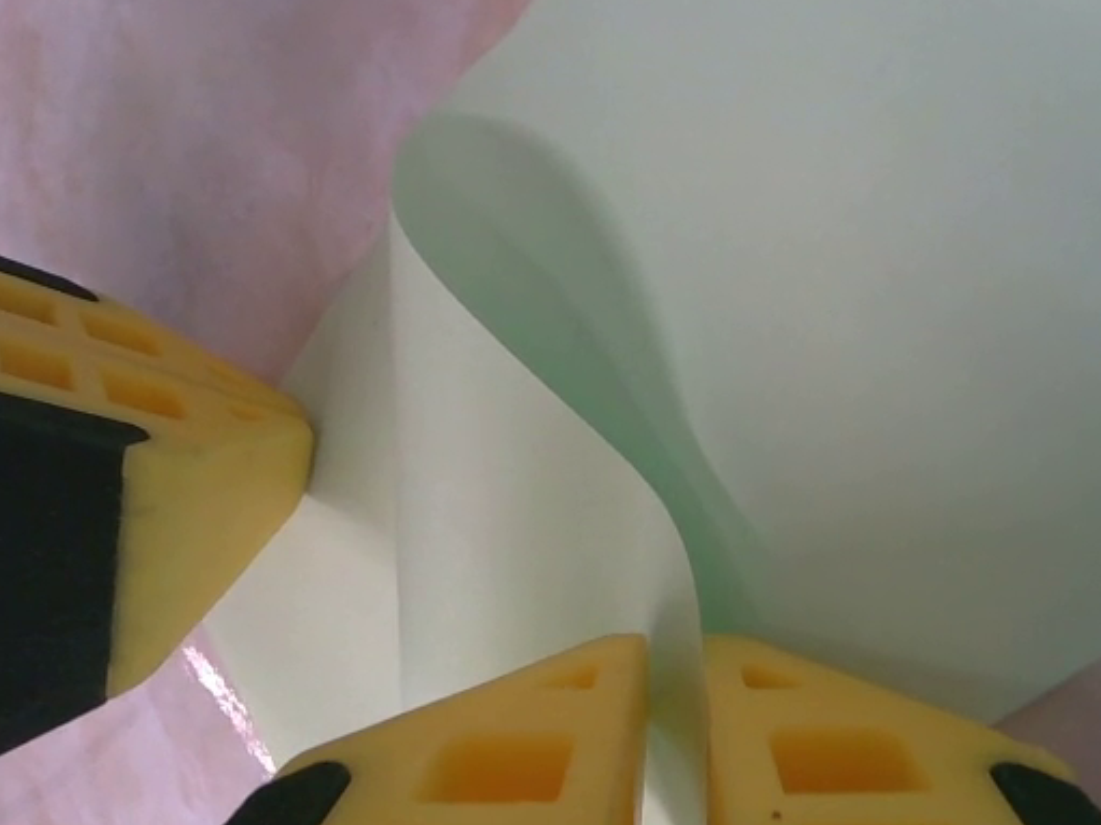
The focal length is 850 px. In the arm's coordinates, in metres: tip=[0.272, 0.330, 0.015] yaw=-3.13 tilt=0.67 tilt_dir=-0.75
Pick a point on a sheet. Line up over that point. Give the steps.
Sheet: pixel (561, 474)
Spot straight below the gripper: (674, 674)
Gap right in the image ≈ -0.015 m
Gap up in the image ≈ 0.021 m
Image right, in the arm's axes = (cos(yaw), sin(yaw)) = (cos(-3.13), sin(-3.13)) = (-1.000, -0.012)
Image up, in the arm's axes = (-sin(yaw), cos(yaw)) = (0.012, -1.000)
Move = gap right × image right + gap up × image up = -0.015 × (-1.000, -0.012) + 0.021 × (0.012, -1.000) = (0.015, -0.021) m
Target = tip + move = (0.272, 0.330) + (0.015, -0.021) = (0.287, 0.309) m
Length of the move = √(0.015² + (-0.021)²) = 0.026 m
Lined up before the move (within 0.02 m)? 0.026 ≥ 0.02, so no
